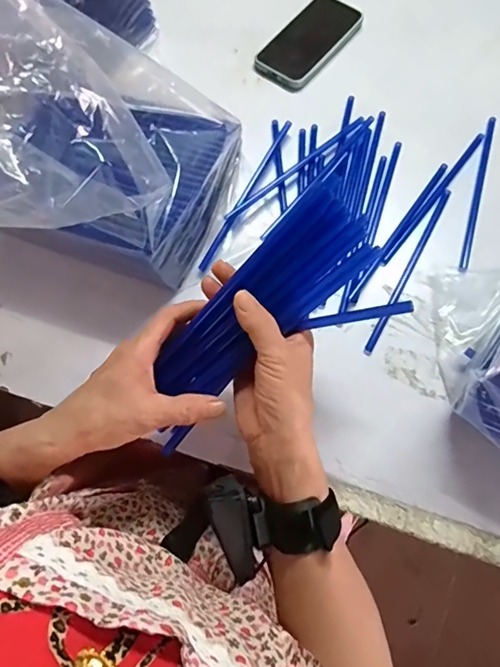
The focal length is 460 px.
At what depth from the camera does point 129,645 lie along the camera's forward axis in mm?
242

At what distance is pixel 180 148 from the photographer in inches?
17.42

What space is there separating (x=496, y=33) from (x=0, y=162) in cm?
64.7

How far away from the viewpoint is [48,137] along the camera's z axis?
0.330 metres

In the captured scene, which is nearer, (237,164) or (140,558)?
(140,558)

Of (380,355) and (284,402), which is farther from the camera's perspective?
(380,355)

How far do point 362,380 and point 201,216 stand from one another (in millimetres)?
239

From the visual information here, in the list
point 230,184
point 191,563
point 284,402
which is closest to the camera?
point 284,402

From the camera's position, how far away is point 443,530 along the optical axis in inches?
16.58

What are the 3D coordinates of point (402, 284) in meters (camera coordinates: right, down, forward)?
(0.166, -0.054, 0.496)

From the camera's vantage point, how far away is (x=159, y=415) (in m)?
0.333

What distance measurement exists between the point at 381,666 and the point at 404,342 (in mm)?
275

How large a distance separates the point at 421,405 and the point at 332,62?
1.486ft

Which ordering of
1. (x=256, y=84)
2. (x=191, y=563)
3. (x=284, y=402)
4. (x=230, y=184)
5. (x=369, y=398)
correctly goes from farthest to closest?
1. (x=256, y=84)
2. (x=230, y=184)
3. (x=369, y=398)
4. (x=191, y=563)
5. (x=284, y=402)

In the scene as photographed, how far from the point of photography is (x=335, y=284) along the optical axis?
34.7 cm

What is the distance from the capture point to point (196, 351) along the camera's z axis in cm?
35.3

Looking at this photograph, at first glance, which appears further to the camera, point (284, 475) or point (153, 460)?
point (153, 460)

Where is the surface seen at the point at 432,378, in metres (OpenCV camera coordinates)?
(0.184, 0.044, 0.464)

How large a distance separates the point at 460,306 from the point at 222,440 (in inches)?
11.16

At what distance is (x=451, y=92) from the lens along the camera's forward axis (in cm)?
57.4

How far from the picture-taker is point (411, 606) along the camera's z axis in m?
1.093

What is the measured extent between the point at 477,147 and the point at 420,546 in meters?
0.971

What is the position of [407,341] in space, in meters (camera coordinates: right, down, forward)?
(0.164, 0.007, 0.479)
